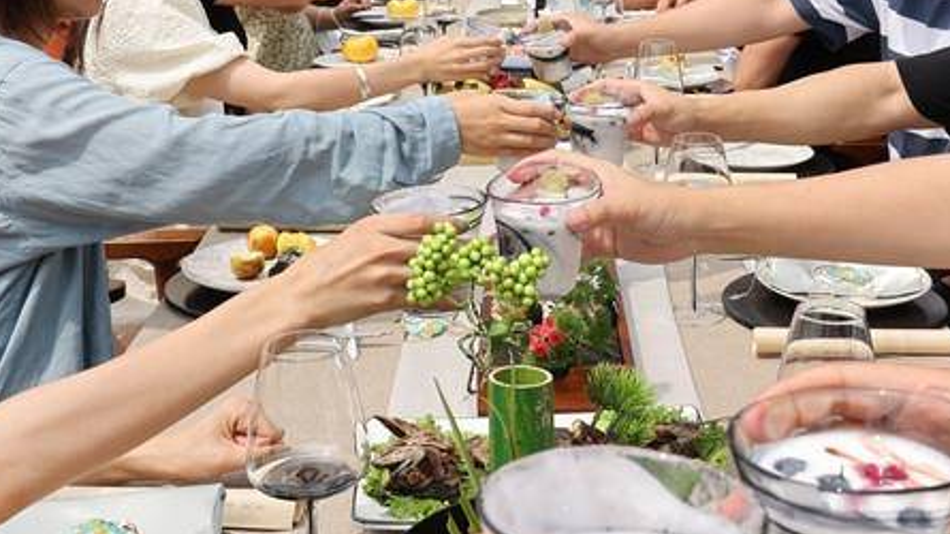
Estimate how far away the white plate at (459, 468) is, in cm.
192.9
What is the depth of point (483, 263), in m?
1.882
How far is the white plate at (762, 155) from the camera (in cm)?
394.5
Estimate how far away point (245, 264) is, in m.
3.076
